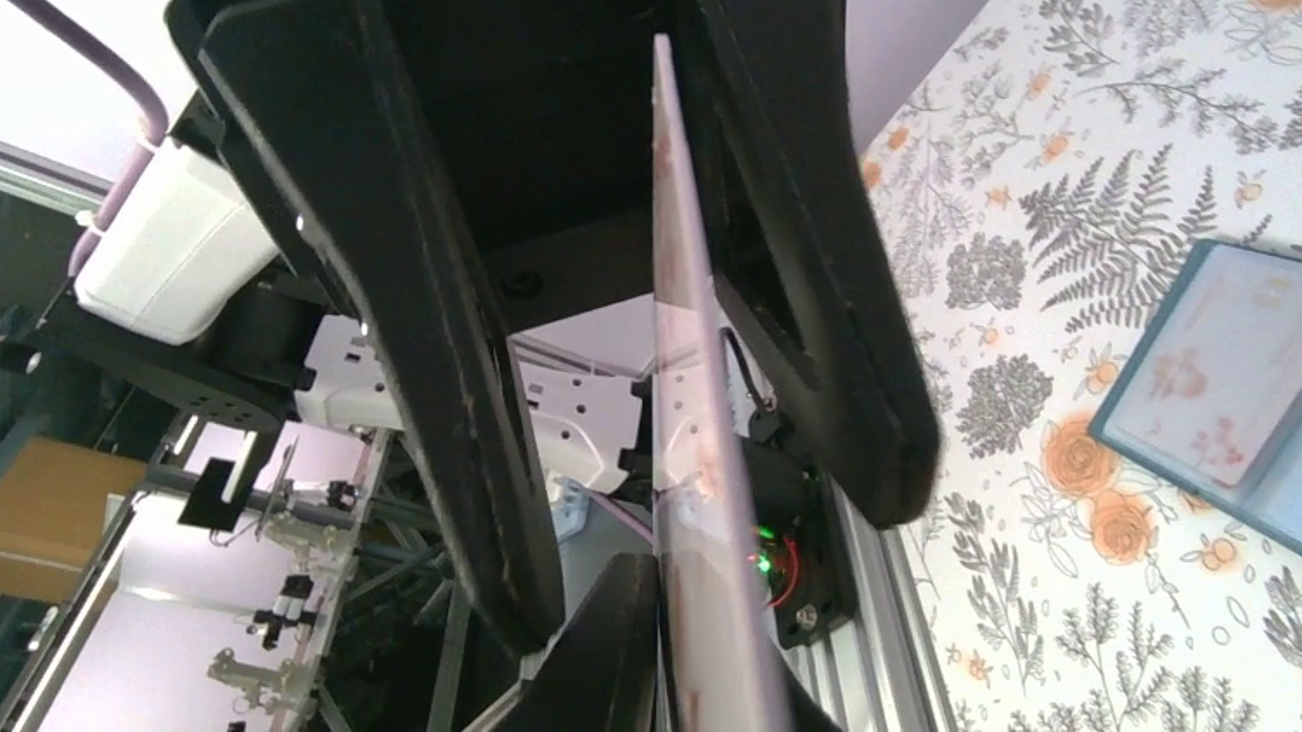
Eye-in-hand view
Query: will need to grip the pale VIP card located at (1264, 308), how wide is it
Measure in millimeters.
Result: 57 mm
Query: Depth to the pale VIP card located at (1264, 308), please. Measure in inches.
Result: 11.7 in
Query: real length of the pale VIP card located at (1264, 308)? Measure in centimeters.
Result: 9.0 cm
